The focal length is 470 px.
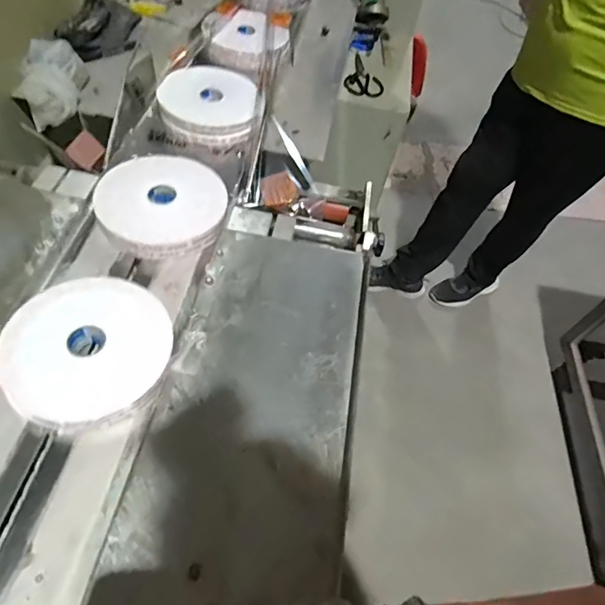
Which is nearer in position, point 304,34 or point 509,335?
point 304,34

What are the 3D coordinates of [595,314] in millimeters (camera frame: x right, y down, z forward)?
(898, 35, 1432)

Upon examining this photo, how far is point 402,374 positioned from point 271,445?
114.3 centimetres

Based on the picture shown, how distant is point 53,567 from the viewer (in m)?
0.431

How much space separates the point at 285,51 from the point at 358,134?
344 millimetres

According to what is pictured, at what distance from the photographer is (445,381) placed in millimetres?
1560

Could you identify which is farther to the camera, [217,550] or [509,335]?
[509,335]

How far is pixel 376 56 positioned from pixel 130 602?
135.5cm

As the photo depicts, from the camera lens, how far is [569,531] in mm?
1306

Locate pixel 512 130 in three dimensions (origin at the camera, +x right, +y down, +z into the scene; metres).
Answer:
(0.549, -0.450, 1.218)

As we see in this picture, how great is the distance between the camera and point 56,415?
1.634ft

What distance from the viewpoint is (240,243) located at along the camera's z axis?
64.2 centimetres

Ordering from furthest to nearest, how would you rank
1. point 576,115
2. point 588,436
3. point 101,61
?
point 588,436 > point 576,115 > point 101,61

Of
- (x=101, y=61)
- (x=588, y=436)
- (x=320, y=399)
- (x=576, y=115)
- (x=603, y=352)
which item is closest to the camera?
(x=320, y=399)

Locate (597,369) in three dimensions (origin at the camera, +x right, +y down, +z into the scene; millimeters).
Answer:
(973, 219, 1541)

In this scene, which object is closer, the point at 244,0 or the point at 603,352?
the point at 244,0

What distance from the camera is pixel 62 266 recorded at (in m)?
0.620

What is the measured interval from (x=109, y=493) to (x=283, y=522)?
18.0 cm

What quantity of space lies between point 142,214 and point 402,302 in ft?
3.780

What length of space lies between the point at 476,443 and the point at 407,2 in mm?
1311

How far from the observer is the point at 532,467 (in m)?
1.413

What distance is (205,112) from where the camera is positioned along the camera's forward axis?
0.804m

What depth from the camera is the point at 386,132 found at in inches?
48.57
